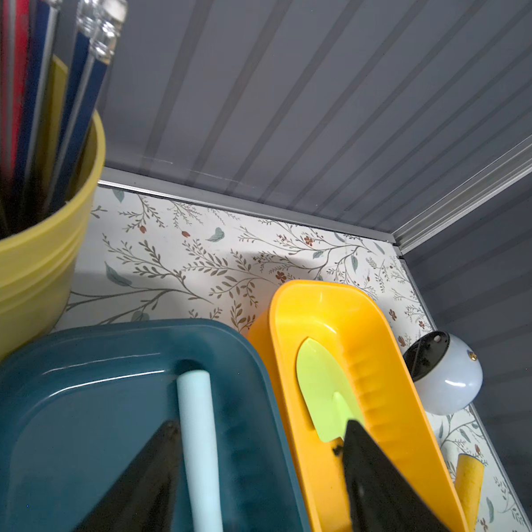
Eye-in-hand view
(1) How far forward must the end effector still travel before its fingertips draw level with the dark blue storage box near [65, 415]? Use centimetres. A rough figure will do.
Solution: 7 cm
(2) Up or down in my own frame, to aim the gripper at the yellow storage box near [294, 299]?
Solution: down
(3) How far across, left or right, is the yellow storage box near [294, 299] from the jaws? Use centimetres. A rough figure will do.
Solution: right 4 cm
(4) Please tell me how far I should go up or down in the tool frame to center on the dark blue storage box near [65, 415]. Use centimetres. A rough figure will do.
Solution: down 8 cm
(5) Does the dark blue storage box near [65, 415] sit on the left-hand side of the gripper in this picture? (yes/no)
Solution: yes
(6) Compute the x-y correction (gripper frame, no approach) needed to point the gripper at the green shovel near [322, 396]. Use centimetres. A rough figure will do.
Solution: right 6 cm, then down 15 cm
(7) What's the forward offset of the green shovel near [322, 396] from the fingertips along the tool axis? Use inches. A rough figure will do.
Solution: 6 in
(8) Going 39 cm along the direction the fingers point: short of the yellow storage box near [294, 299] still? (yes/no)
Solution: no
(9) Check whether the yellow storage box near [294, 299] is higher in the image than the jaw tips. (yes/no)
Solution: yes
